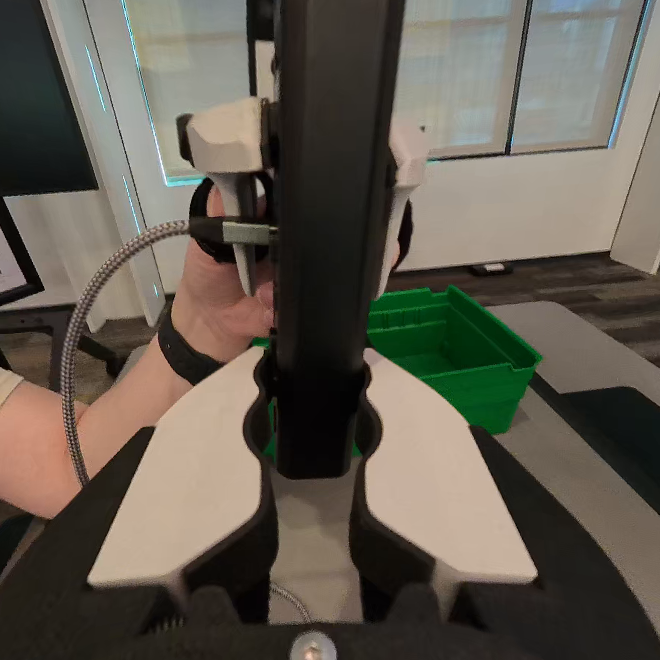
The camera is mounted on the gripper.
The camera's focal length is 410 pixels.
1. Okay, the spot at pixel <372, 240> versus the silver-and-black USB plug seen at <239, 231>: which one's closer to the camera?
The spot at pixel <372, 240>, I think.
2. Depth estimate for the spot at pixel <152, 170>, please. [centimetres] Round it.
That's 258 centimetres.
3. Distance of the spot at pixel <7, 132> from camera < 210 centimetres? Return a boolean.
true
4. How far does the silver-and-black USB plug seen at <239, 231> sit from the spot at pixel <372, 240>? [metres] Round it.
About 0.04 metres apart.
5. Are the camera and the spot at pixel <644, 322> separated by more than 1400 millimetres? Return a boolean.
true
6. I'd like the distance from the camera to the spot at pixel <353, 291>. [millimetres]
Somewhere near 100 millimetres.
